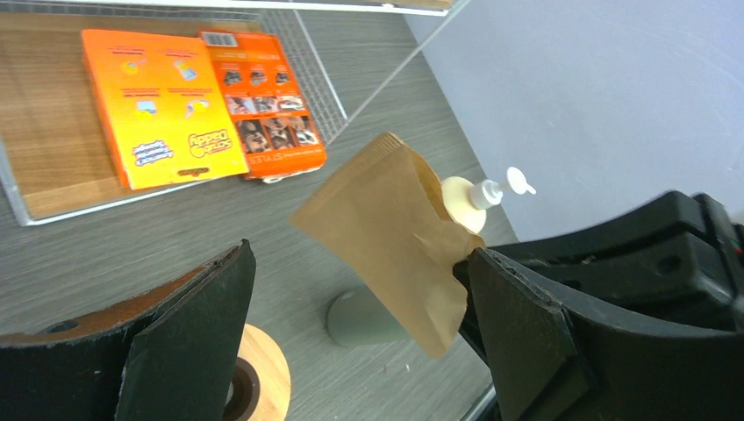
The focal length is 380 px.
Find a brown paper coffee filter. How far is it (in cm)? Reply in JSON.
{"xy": [375, 215], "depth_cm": 17.2}
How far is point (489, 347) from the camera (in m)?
0.129
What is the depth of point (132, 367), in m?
0.071
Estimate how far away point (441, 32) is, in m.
0.720
